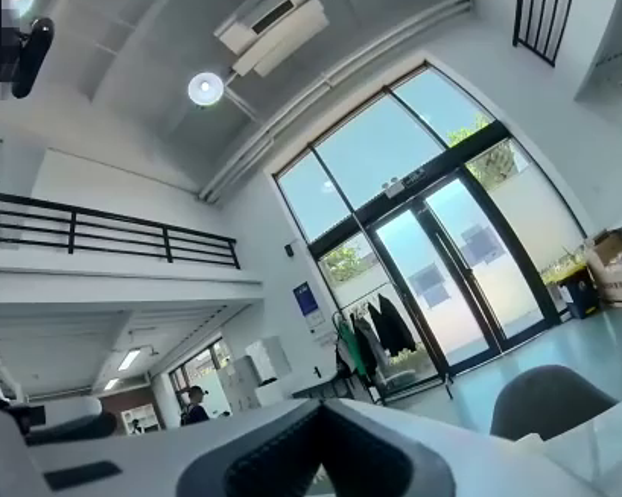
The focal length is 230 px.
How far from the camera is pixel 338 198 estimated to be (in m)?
3.952

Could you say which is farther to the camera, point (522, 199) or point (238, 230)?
point (238, 230)

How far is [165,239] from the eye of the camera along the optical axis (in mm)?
3258

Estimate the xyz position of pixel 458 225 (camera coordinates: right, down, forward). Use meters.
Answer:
(2.058, -0.380, 2.910)

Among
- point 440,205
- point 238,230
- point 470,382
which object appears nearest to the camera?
point 470,382

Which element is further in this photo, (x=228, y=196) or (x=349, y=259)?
(x=228, y=196)

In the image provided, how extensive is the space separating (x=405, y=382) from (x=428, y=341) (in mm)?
733

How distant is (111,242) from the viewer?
2602 mm

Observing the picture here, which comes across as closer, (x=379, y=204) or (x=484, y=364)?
(x=484, y=364)

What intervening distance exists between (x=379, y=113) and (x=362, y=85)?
566 millimetres

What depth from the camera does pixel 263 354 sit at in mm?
3362

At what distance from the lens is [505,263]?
8.170 ft

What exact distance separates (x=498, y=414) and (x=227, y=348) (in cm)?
471.8

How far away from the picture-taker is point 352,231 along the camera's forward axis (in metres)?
3.657

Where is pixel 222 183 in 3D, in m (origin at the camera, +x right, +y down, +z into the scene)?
(-1.816, -1.384, 4.660)

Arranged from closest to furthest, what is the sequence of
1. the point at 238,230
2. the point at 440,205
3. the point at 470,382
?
the point at 470,382 < the point at 440,205 < the point at 238,230

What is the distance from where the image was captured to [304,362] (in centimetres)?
331.9

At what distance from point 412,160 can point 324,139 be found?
5.803 feet

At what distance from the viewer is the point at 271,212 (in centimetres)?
423.3

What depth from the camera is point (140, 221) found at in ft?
10.176

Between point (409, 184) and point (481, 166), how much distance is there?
1.117 m

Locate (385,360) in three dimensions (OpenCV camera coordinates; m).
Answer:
(0.941, 1.399, 2.565)

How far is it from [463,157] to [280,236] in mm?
3168
